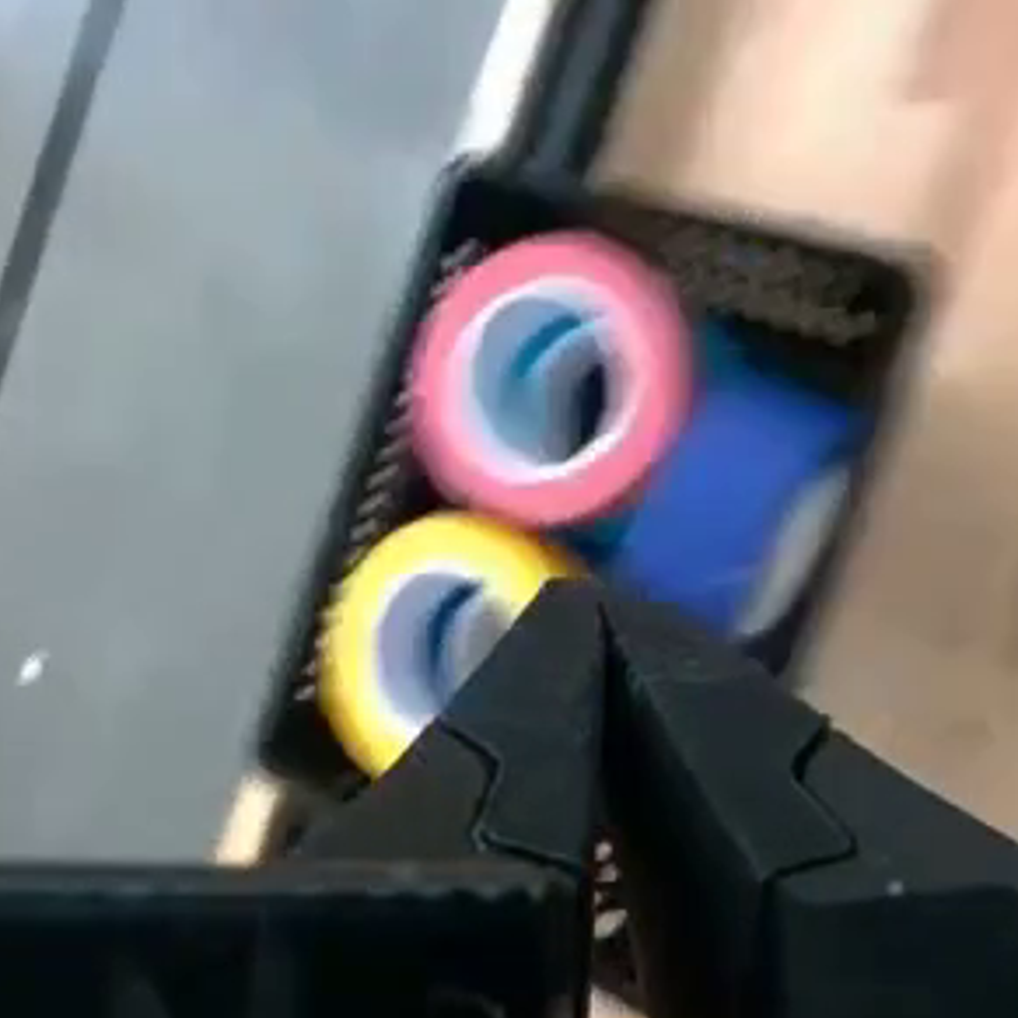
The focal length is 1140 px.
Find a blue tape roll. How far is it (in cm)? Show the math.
Pixel: (736, 512)
Edge pixels: (666, 463), (827, 540)
Size in pixels = sqrt((827 - 666)^2 + (540 - 463)^2) = 178 px
Real size: about 3.4 cm
Depth = focal length * real size / size in pixels = 1140 * 3.4 / 178 = 21.8 cm
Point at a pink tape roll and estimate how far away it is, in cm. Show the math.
Pixel: (557, 309)
Edge pixels: (552, 236), (552, 522)
Size in pixels = 522 - 236 = 286 px
Real size: about 6.2 cm
Depth = focal length * real size / size in pixels = 1140 * 6.2 / 286 = 24.7 cm
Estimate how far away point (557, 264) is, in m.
0.243
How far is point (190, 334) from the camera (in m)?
1.531
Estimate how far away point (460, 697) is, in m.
0.081
